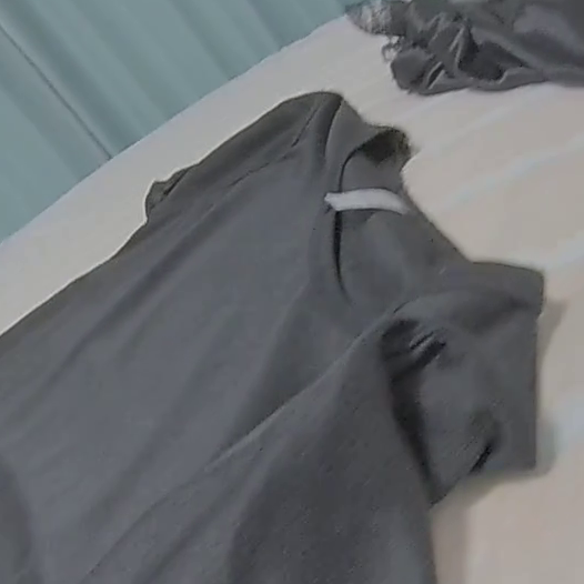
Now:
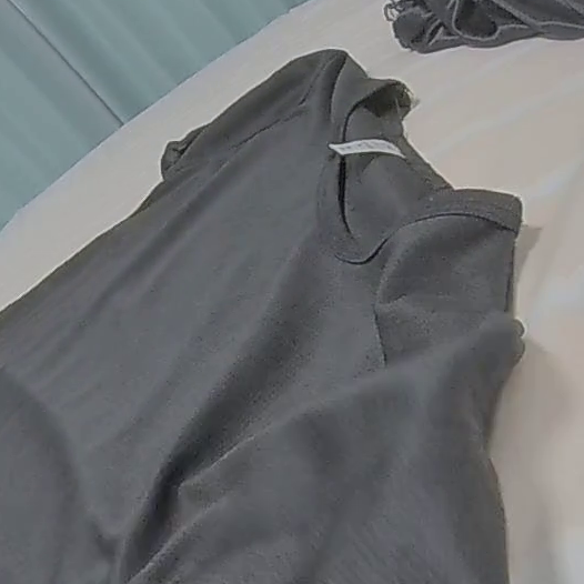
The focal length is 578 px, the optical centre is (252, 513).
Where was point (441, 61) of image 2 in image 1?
[443, 106]
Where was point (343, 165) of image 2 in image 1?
[339, 220]
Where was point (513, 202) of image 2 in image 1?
[535, 276]
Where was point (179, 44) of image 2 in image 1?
[170, 79]
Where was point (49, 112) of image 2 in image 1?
[37, 142]
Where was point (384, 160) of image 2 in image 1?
[385, 216]
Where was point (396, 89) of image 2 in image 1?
[396, 136]
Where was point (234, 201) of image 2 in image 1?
[221, 250]
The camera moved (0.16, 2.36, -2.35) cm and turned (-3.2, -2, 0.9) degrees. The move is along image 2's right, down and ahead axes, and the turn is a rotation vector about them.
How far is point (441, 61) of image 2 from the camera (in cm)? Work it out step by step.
Same point in image 1: (443, 106)
Lens distortion: too large to triangulate
Depth ~ 30.7 cm
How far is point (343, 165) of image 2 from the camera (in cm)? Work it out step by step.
Same point in image 1: (339, 220)
Lens distortion: too large to triangulate
Depth ~ 24.3 cm
